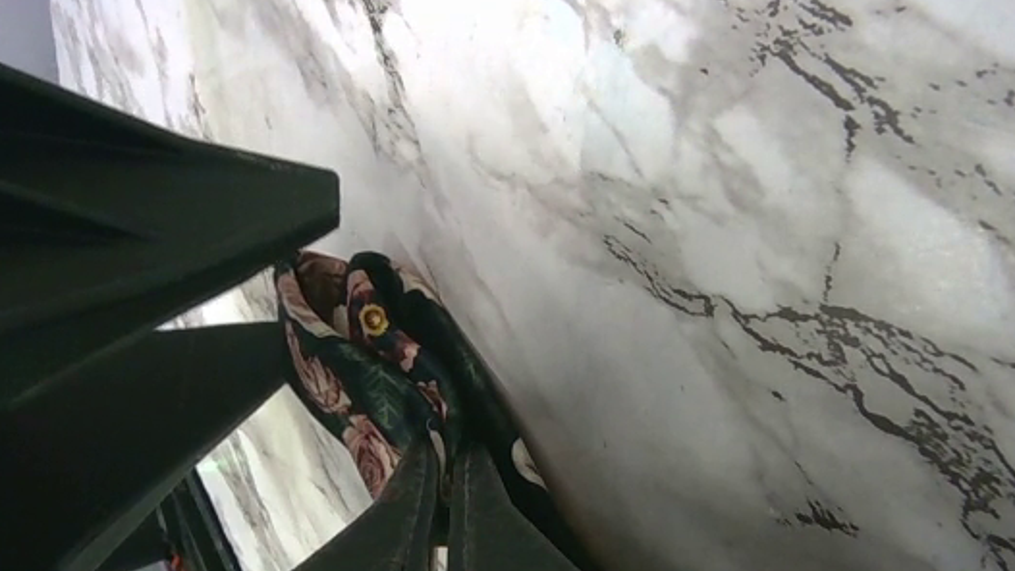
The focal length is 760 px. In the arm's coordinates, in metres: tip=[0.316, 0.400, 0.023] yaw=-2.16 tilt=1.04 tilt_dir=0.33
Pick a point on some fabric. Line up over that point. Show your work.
Fabric: pixel (392, 373)
Where the gripper would land: (488, 446)
Offset right in the image ≈ -0.009 m
Offset up in the image ≈ 0.017 m
Image right, in the arm's axes = (cos(yaw), sin(yaw)) = (cos(-2.16), sin(-2.16)) = (-0.556, -0.831)
Image up, in the arm's axes = (-sin(yaw), cos(yaw)) = (0.831, -0.556)
Move = offset right × image right + offset up × image up = -0.009 × (-0.556, -0.831) + 0.017 × (0.831, -0.556) = (0.019, -0.002) m
New position = tip + move = (0.316, 0.400) + (0.019, -0.002) = (0.335, 0.398) m
Length of the move = √(0.019² + (-0.002)²) = 0.019 m
Lined up before moving (within 0.02 m)? 0.019 < 0.02, so yes
